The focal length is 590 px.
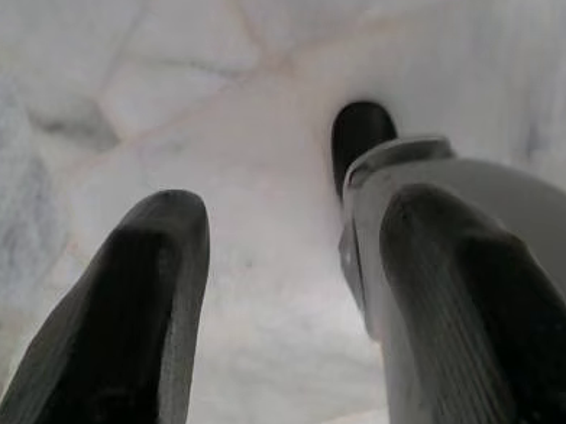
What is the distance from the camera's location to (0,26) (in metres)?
0.655

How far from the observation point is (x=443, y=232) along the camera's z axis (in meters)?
0.081

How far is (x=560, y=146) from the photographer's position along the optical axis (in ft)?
2.067

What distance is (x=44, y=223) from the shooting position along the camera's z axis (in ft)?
2.292

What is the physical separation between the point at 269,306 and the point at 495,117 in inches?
12.70

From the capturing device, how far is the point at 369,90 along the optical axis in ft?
2.075

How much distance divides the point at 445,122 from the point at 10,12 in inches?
19.87

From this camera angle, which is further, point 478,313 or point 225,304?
point 225,304

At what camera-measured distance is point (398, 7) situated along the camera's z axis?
613 mm

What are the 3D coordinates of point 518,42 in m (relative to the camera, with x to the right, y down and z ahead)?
(0.246, -0.177, 0.613)

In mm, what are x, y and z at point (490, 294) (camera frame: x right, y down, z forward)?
(23, 9, 69)

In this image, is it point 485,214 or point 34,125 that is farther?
point 34,125

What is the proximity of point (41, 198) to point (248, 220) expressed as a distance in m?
0.252

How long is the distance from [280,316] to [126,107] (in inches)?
11.65

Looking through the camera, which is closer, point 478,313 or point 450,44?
point 478,313

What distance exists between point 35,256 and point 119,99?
0.221 meters

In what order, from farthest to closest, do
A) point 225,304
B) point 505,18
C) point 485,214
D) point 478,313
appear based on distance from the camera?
point 225,304, point 505,18, point 485,214, point 478,313

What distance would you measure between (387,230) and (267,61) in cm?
55.8

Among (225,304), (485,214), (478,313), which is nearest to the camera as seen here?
(478,313)

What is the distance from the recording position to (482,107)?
0.628 meters

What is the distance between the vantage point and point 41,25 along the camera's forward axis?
25.57 inches

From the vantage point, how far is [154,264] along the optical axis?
7.1 cm

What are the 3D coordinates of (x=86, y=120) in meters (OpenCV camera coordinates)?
(-0.228, -0.106, 0.668)
